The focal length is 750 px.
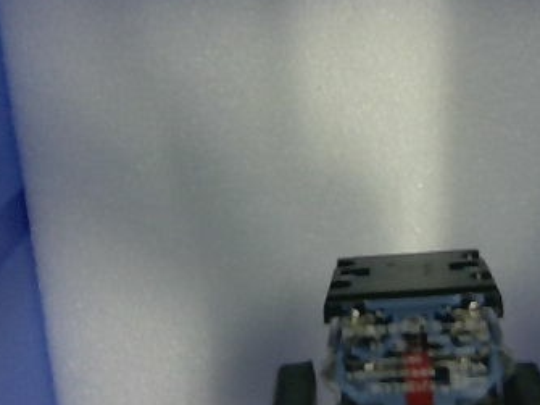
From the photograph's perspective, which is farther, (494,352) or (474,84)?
(474,84)

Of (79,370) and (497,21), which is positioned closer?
(497,21)

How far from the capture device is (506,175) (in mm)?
181

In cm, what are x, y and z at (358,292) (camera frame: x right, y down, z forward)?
(1.9, 1.9, 16.3)

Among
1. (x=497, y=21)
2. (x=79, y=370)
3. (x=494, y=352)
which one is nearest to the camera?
(x=494, y=352)

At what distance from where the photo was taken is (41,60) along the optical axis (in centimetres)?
17.3

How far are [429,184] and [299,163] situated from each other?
3.3 centimetres

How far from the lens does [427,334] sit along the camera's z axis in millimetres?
152

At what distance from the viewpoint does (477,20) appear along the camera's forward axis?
16.9 centimetres

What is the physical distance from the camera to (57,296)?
0.19m

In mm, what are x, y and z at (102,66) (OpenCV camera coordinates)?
(-38, -31, 174)

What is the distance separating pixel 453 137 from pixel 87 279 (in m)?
0.10

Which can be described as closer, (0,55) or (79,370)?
(0,55)

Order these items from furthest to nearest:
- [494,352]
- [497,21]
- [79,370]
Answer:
[79,370] → [497,21] → [494,352]

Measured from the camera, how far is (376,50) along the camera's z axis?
6.77 inches

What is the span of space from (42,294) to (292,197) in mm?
65

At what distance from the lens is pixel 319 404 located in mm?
160

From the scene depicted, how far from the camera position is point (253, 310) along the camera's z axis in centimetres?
19.4

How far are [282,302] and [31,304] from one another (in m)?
0.06

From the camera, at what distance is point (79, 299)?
0.632 ft

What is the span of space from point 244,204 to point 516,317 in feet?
0.25

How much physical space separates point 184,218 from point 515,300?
87 millimetres

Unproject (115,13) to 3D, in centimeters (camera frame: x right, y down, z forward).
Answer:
(-3.5, -4.2, 17.0)
